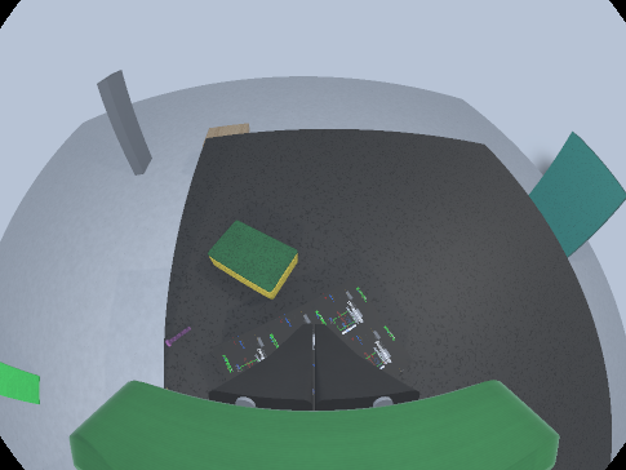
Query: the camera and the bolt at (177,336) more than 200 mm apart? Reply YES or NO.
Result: YES
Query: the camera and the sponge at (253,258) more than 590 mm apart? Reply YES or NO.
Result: NO
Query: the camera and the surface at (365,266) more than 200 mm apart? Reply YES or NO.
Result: YES
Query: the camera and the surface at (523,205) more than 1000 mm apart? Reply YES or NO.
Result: NO
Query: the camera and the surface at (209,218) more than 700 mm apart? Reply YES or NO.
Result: NO
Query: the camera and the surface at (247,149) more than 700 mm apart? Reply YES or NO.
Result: NO
